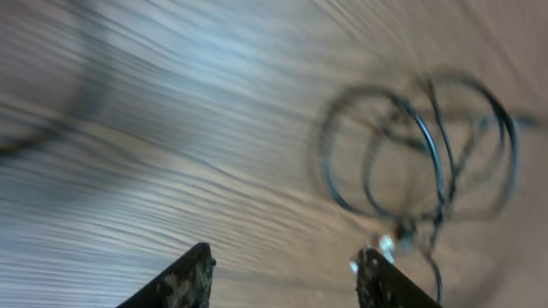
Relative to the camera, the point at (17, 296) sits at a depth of 7.1in.
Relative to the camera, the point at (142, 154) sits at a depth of 7.3in.
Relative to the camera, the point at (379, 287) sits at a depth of 2.9in.
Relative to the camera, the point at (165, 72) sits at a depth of 6.9in.
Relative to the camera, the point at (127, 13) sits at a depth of 6.3in.
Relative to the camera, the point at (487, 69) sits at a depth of 12.0in.
